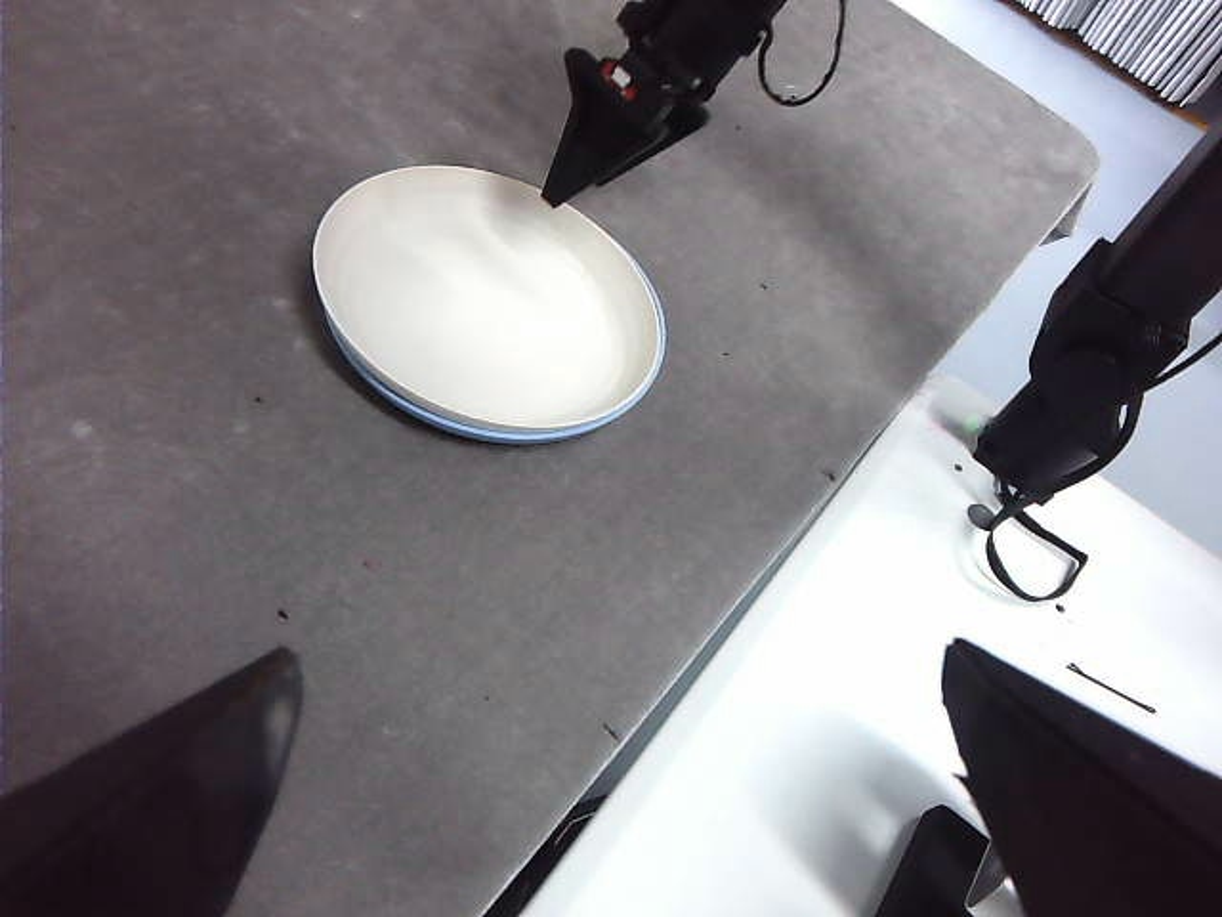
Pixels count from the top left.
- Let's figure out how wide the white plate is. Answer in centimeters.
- 20.7 cm
